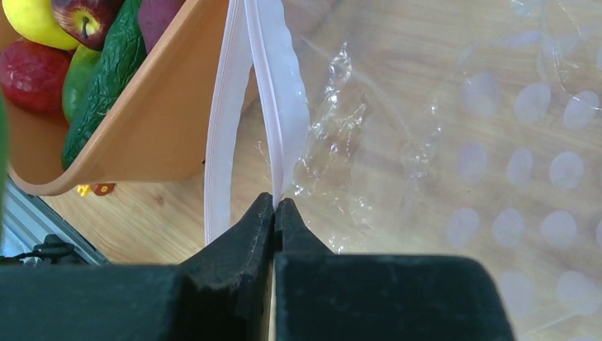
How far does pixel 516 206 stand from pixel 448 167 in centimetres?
5.8

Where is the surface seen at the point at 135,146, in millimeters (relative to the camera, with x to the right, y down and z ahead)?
(-140, -20, 294)

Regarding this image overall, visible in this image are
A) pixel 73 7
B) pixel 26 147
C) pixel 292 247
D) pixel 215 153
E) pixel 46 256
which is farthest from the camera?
pixel 46 256

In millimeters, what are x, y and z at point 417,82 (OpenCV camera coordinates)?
(105, -79, 321)

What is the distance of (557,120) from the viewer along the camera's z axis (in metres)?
0.273

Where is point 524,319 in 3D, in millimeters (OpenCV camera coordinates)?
(169, 113, 274)

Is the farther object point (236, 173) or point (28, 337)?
point (236, 173)

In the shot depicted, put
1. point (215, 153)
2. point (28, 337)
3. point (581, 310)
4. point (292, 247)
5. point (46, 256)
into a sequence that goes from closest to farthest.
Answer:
1. point (28, 337)
2. point (292, 247)
3. point (215, 153)
4. point (581, 310)
5. point (46, 256)

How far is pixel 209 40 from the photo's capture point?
0.259 m

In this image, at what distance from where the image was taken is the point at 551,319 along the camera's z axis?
0.267m

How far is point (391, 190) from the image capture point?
0.324 m

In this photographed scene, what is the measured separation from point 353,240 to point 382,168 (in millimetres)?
73

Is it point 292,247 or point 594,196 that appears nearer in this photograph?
point 292,247

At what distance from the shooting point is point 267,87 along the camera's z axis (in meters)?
0.135

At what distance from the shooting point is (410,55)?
32.5 centimetres

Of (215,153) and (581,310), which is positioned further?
(581,310)

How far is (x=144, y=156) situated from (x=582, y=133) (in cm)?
35.4

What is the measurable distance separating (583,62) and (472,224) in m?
0.148

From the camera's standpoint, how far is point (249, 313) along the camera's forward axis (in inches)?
2.59

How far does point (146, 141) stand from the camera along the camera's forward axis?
299 millimetres

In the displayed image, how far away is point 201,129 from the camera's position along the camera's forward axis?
1.155ft

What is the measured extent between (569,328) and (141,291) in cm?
32.7

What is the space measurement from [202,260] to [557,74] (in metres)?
0.310
